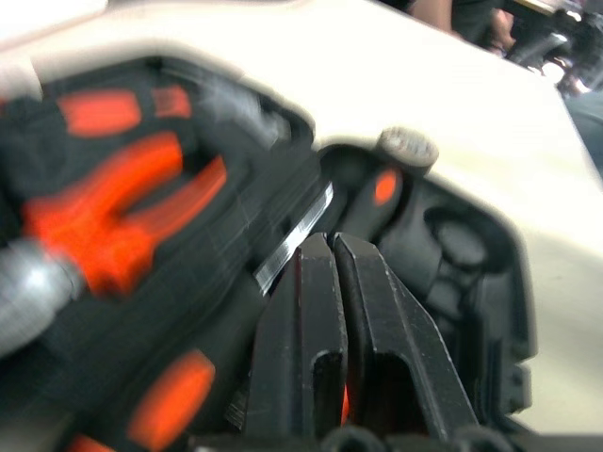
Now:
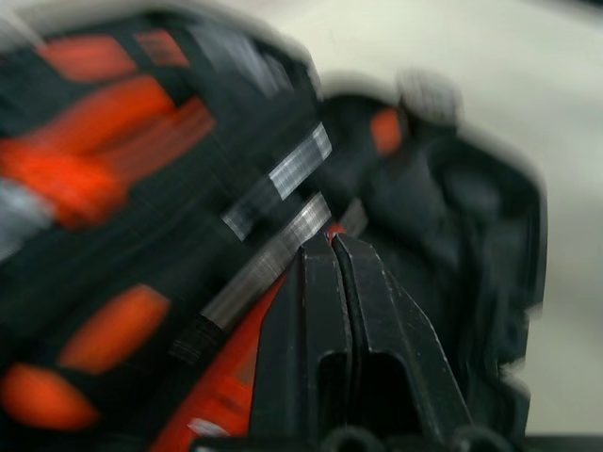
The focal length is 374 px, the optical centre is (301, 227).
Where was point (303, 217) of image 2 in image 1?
hidden
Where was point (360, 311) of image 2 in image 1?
on the gripper
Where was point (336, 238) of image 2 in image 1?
on the gripper
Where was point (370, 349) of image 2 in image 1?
on the gripper
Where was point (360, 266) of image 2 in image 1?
on the gripper
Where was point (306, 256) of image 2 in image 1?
on the gripper
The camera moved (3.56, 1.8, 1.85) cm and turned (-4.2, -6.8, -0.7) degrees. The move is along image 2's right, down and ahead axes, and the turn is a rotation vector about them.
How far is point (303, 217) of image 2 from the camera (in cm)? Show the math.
Same point in image 1: hidden, so can't triangulate
Depth by eye ≈ 16.1 cm
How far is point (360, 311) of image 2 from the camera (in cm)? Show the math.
Same point in image 1: it moves with the camera, so can't triangulate
Depth by eye ≈ 6.4 cm
